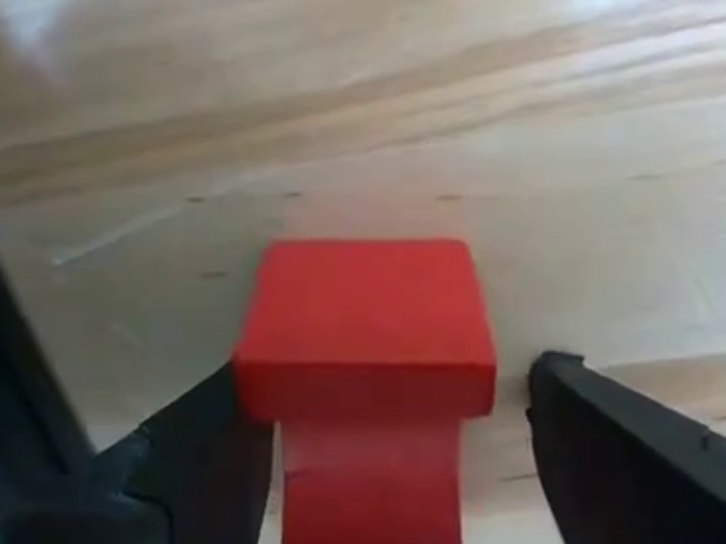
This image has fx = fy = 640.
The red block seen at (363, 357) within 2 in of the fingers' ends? yes
